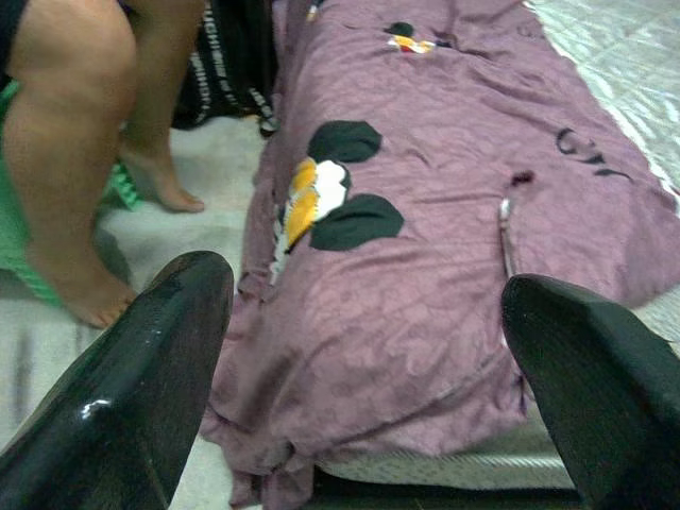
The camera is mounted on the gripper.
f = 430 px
<question>Which one's further back, point 166,393 or point 62,198?</question>
<answer>Point 62,198.</answer>
<question>Which one's further back, point 340,99 or point 402,207?</question>
<answer>Point 340,99.</answer>
<question>Which one's further back, point 220,453 or point 175,387?</question>
<answer>Point 220,453.</answer>
<question>Find the distance between point 324,128 and the camera.</question>
<answer>57 cm.</answer>
